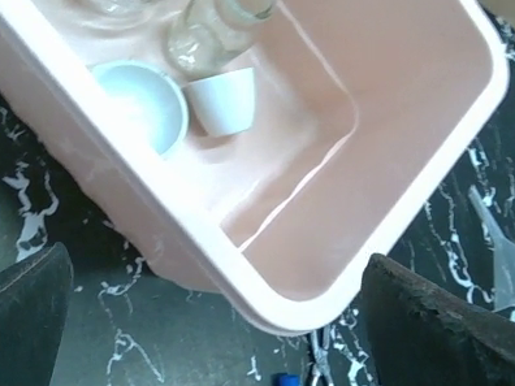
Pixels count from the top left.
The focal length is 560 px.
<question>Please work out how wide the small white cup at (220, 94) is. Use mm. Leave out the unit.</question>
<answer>38</answer>
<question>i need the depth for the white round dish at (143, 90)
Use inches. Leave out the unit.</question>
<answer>13.5</answer>
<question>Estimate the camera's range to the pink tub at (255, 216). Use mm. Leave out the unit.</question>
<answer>356</answer>
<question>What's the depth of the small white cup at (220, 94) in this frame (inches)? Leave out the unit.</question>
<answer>13.6</answer>
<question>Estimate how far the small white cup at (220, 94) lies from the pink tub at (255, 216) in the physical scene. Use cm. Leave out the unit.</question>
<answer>7.9</answer>
